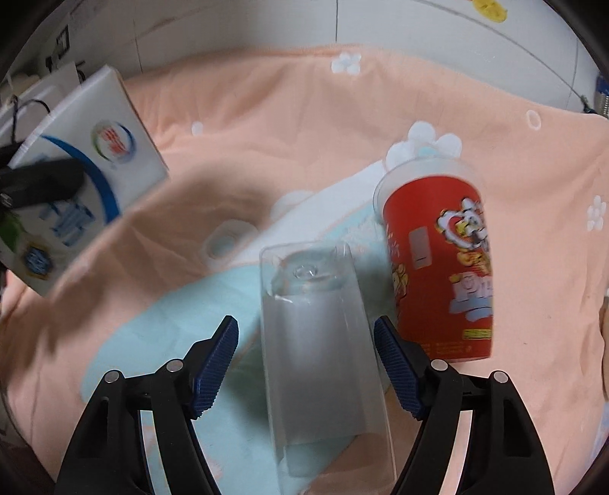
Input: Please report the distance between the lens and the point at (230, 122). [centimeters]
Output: Around 25.8 centimeters.
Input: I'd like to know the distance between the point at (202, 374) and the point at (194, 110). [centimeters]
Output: Around 33.4 centimeters.
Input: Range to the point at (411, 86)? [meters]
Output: Around 0.173 meters.
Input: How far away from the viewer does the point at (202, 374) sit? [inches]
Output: Around 2.7 inches.
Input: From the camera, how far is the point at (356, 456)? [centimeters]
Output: Around 9.7 centimeters.
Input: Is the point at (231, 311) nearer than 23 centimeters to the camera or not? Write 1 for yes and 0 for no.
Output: 1
